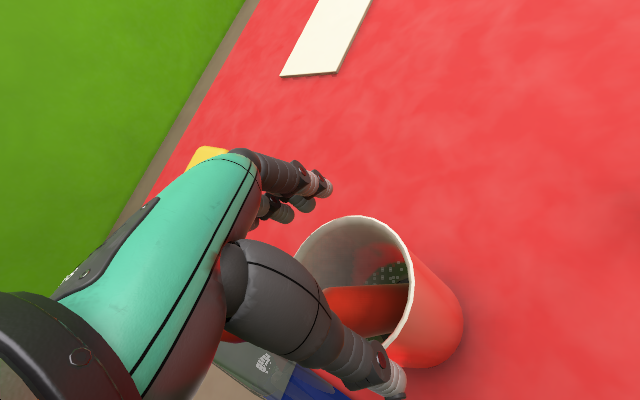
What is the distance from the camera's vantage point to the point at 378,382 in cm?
13.6

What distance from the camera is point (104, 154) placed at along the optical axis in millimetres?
2427

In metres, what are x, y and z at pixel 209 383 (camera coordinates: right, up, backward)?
(-0.463, -0.769, -1.403)

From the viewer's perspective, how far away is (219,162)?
12.4 cm

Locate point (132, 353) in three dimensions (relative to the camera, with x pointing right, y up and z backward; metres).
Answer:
(-0.037, -0.030, -0.066)

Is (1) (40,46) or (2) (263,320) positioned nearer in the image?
(2) (263,320)

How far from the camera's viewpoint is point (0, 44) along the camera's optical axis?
1.939 meters

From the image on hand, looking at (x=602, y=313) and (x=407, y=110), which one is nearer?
(x=602, y=313)

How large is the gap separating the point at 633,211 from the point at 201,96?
280.8 centimetres

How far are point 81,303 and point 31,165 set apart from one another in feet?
9.013

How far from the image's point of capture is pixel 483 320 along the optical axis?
0.288 meters

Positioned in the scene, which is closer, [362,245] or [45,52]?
[362,245]

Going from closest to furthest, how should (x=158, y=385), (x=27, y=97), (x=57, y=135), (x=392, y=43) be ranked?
(x=158, y=385), (x=392, y=43), (x=27, y=97), (x=57, y=135)

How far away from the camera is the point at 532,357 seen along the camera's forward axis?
259mm

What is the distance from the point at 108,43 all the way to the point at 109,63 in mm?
131

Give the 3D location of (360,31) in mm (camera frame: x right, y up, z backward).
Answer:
(68, 282, -561)

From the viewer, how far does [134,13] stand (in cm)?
240.0

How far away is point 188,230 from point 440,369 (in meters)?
0.280

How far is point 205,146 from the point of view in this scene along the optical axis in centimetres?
62.9

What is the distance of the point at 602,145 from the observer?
0.293m

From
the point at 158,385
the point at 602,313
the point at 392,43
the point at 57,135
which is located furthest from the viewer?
the point at 57,135

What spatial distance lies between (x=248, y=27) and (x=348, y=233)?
758 millimetres

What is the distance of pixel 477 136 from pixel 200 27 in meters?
2.987
